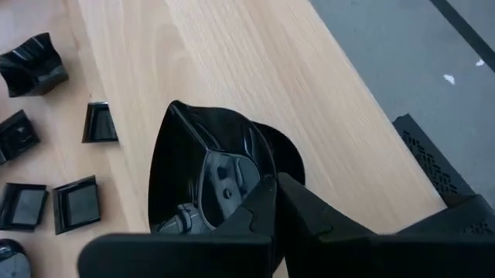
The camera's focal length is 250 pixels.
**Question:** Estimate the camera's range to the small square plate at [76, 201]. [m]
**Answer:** 0.355 m

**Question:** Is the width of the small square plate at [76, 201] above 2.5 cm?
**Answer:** yes

